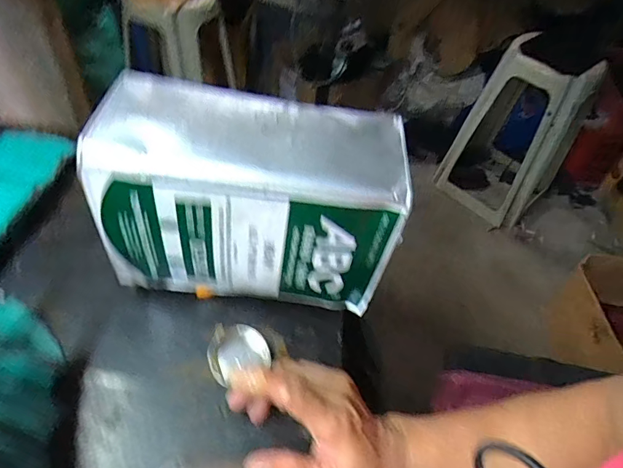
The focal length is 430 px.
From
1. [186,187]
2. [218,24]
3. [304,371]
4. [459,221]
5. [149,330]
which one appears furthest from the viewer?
[218,24]

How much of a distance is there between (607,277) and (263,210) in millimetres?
1210

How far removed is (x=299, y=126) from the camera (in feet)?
1.054

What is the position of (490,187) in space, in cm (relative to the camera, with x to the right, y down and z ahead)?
(64.7, -16.8, 154.4)

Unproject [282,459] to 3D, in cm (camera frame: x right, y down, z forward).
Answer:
(-2.0, 15.3, 29.2)

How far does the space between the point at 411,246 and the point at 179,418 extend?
3.480ft

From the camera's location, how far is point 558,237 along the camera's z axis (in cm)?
144.3

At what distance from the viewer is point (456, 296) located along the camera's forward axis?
1363mm

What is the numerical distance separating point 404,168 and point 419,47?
4.528ft

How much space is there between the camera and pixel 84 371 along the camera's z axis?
353 mm

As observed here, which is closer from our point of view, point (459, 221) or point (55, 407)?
point (55, 407)

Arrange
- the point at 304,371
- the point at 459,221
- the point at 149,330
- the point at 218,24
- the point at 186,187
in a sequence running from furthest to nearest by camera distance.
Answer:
the point at 218,24 → the point at 459,221 → the point at 149,330 → the point at 304,371 → the point at 186,187

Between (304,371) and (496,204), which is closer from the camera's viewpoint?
(304,371)

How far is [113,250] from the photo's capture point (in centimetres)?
35.6

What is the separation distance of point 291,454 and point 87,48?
160.8cm

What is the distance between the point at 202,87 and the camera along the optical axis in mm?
338

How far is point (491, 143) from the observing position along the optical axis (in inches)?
59.96

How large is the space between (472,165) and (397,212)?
1.433 m

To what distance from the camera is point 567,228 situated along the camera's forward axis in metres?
1.464

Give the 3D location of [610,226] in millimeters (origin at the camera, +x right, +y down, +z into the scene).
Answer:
(981, -23, 1403)

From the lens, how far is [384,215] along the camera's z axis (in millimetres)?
302

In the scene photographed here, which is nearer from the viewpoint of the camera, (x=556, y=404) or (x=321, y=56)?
(x=556, y=404)

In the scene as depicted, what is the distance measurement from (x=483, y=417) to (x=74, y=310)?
37.0 centimetres
